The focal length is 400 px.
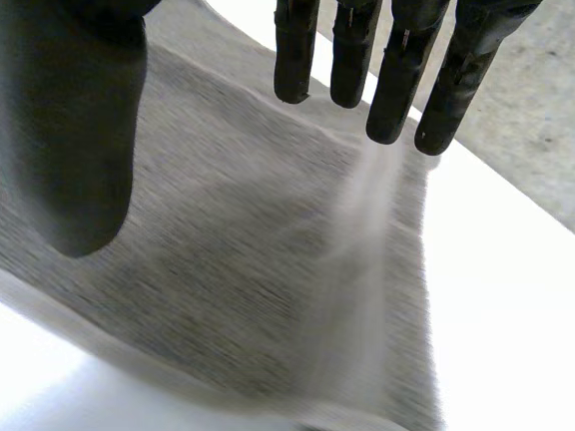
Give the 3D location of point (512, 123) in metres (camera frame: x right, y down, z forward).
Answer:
(0.333, -0.137, 0.576)

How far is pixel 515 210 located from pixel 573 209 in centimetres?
11.7

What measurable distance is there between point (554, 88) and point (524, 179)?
0.130 meters

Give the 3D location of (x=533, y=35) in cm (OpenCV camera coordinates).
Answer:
(34.4, -25.2, 54.0)

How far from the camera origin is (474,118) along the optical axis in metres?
0.607

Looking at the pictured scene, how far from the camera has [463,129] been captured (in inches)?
24.36

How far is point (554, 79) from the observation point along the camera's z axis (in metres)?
0.534

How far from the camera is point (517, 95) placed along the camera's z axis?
56.6 cm

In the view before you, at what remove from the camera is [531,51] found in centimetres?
54.5

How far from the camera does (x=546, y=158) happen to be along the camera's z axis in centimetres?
55.8

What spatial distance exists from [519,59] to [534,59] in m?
0.019

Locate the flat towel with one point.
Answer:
(251, 231)

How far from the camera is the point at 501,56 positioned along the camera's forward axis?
570 millimetres

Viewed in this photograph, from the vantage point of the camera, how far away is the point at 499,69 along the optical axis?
574 mm
